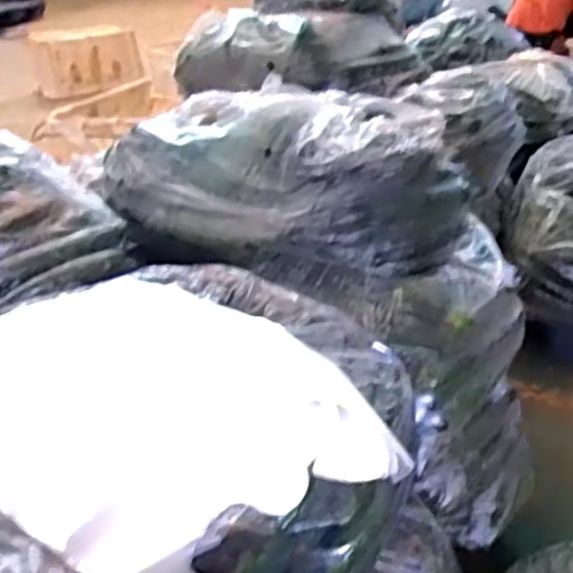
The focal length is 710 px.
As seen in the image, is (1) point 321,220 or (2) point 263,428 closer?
(2) point 263,428

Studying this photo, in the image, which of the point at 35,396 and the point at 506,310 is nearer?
the point at 35,396

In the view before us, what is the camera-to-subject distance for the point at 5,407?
73.3 cm

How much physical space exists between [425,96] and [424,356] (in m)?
0.865

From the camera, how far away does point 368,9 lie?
178.8cm

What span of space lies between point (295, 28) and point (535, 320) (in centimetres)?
86.8

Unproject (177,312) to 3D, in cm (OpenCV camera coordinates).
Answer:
(-11.8, 2.9, 80.3)

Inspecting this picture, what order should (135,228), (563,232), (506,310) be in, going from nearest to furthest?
(506,310) < (135,228) < (563,232)

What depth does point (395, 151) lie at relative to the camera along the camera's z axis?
930 mm

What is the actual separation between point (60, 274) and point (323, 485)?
46.8 centimetres

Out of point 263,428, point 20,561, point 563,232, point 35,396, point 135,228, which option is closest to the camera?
point 20,561

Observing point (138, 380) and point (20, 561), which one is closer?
point (20, 561)

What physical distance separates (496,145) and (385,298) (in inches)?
30.17

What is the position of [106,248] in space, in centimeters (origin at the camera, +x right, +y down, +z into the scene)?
(-23.1, -5.0, 96.0)

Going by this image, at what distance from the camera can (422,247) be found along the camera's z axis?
978mm

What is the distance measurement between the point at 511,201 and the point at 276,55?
0.656 m

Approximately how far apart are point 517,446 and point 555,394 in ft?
1.731

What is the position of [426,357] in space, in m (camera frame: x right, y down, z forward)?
(0.177, 0.090, 0.881)

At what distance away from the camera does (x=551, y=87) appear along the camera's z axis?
6.390 ft

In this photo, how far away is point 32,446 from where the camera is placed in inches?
27.63

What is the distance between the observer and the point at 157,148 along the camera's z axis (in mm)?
1081

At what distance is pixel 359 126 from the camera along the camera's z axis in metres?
1.036

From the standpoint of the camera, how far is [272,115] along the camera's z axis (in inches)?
38.01
